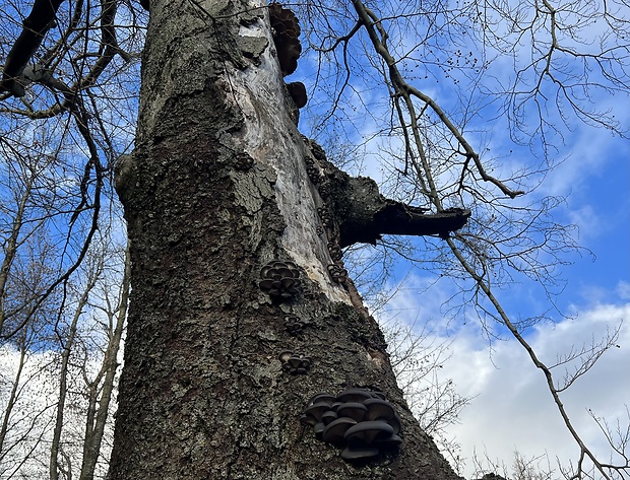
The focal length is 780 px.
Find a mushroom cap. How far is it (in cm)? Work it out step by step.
Location: (369, 431)
Edge pixels: (344, 434), (392, 428)
Apparent span = √((392 − 344)² + (434 − 428)²) = 48 px
True span ≈ 9.4 cm
Depth = focal length × true span / apparent span = 780 × 9.4 / 48 = 152.8 cm
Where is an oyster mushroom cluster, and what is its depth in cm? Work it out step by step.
Location: (355, 422)
Edge pixels: (304, 409), (401, 439)
Apparent span = √((401 − 304)² + (439 − 409)²) = 102 px
True span ≈ 20.3 cm
Depth = focal length × true span / apparent span = 780 × 20.3 / 102 = 155.2 cm
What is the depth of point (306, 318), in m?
1.83
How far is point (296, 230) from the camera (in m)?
2.06
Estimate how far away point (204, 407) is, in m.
1.62
